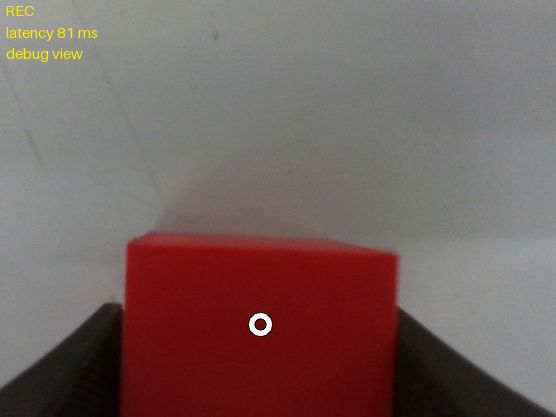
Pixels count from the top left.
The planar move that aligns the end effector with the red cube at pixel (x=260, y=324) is 2 millimeters right and 16 millimeters up.
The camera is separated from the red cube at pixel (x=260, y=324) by 98 millimeters.
